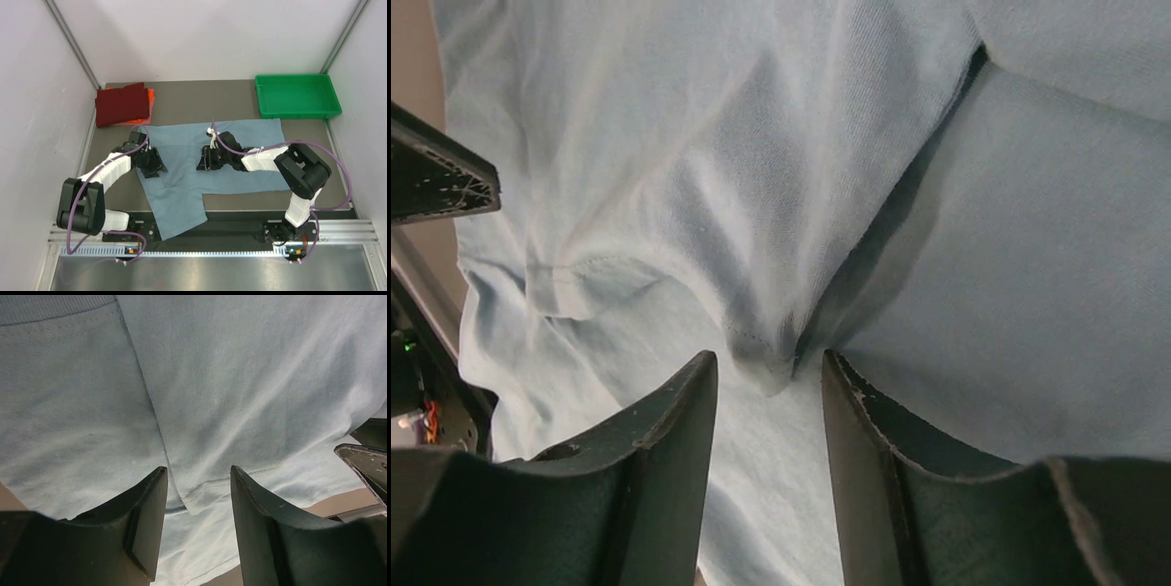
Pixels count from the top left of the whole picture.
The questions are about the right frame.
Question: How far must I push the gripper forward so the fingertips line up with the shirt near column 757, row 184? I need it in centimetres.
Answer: about 3.2 cm

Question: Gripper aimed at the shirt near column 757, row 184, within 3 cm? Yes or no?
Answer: no

